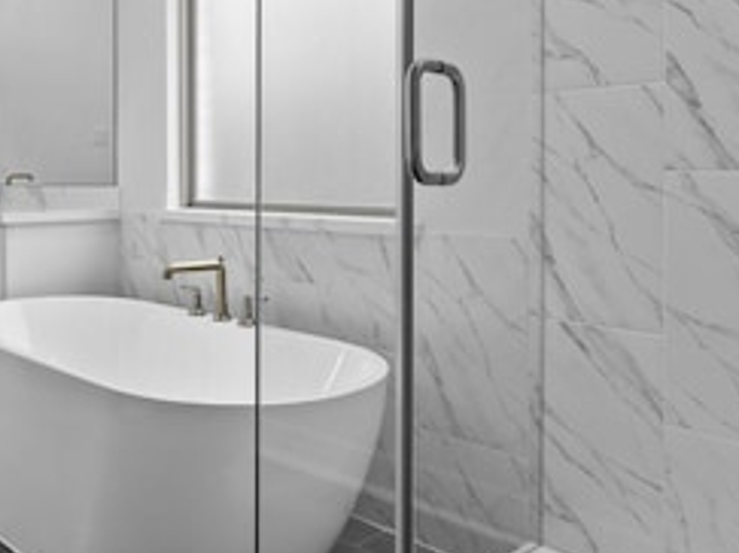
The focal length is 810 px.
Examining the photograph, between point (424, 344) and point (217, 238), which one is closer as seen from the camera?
point (424, 344)

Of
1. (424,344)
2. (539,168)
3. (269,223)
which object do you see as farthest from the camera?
(539,168)

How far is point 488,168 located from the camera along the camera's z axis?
1.57 meters

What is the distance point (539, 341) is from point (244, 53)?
1.25 m

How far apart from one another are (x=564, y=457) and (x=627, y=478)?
0.13 metres

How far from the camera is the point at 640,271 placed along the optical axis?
1.80m

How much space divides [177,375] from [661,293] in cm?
142

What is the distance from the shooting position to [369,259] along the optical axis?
141 cm

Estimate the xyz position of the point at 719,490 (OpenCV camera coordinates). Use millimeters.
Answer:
(636, 391, 1765)

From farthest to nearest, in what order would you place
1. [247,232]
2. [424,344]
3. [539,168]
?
[247,232] → [539,168] → [424,344]

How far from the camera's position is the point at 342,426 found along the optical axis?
1.54m

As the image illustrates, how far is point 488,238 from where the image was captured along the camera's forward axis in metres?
1.64

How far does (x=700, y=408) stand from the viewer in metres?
1.77

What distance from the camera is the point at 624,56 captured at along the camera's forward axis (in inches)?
69.2

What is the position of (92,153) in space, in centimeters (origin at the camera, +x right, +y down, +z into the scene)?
(-117, -52, 319)

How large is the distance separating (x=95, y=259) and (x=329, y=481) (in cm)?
190

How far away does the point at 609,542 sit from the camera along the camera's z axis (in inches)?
75.3

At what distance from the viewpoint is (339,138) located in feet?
4.80

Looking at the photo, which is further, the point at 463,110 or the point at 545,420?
the point at 545,420

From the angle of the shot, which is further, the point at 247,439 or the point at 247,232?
the point at 247,232

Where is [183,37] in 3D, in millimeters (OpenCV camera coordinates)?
(-702, -896, 2850)

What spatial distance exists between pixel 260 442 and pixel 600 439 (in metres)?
0.80

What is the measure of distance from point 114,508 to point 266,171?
31.3 inches
